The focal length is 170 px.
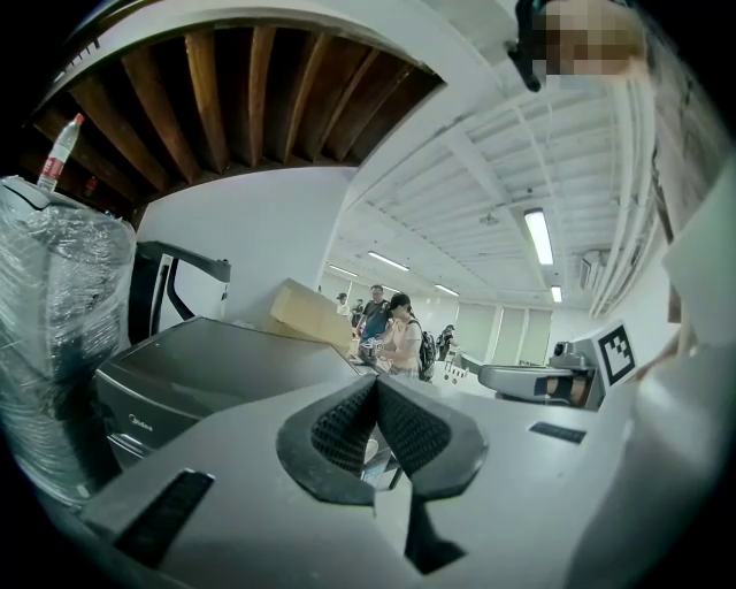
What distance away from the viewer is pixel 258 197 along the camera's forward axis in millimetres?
1227

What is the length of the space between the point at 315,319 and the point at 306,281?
67.1cm

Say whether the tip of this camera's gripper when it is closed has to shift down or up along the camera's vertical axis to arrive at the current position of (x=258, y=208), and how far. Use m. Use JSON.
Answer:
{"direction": "up", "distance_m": 0.769}

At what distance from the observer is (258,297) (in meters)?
1.353

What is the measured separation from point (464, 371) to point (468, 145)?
350.0 centimetres

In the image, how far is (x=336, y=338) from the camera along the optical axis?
3.552 feet

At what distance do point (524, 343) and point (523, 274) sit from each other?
273.9 cm

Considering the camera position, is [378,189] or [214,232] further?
[378,189]

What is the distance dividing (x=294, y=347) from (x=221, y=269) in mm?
793

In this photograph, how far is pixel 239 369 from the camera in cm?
33.0

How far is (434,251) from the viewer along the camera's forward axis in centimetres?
338.8

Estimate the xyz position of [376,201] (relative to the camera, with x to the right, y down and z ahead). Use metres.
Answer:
(0.078, -1.352, 2.419)

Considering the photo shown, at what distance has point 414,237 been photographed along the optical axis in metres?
3.034

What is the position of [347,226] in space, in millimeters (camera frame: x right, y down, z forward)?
(-474, -1338, 3354)

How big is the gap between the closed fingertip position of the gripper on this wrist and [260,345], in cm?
56.5

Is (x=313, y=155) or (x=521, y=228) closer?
(x=313, y=155)

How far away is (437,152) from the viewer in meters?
1.304

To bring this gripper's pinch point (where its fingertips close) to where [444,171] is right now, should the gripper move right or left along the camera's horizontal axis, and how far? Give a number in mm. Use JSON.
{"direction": "right", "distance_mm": 750}

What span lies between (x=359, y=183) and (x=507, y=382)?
6.831 feet

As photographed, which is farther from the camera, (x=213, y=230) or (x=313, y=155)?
(x=313, y=155)

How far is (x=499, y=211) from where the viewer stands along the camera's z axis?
1540 millimetres

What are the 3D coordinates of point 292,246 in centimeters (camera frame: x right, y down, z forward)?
(-71.9, -41.7, 147.9)

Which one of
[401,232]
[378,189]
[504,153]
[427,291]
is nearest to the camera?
[504,153]

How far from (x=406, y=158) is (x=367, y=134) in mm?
445

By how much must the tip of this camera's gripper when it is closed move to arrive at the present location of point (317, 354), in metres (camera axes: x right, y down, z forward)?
(-0.210, 0.184, 0.510)

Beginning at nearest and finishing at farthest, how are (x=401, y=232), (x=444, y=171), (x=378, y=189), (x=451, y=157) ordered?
(x=451, y=157)
(x=444, y=171)
(x=378, y=189)
(x=401, y=232)

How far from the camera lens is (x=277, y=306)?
901mm
